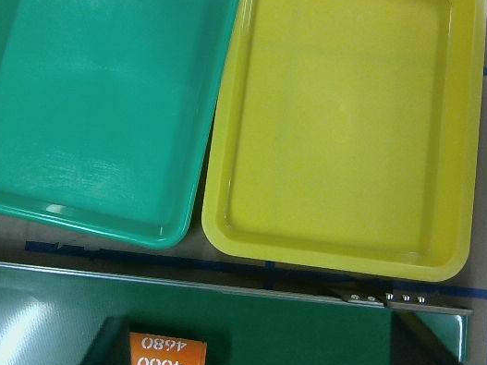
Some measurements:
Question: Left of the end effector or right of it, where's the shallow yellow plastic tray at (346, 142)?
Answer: right

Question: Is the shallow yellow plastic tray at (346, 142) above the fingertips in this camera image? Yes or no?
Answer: yes

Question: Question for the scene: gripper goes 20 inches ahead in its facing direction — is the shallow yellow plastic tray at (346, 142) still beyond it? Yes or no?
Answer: no

